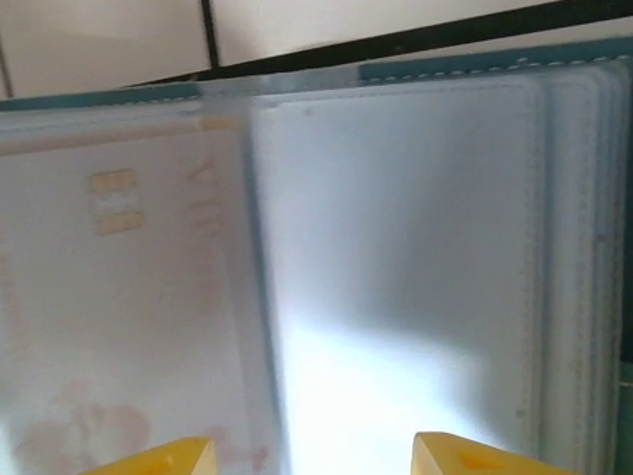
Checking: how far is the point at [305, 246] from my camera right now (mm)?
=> 111
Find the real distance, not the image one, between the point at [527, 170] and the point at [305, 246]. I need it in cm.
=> 4.4
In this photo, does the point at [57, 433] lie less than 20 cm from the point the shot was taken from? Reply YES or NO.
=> YES
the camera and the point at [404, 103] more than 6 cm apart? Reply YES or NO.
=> YES
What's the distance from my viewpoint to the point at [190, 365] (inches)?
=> 4.4
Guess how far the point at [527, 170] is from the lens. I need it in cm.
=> 8.2
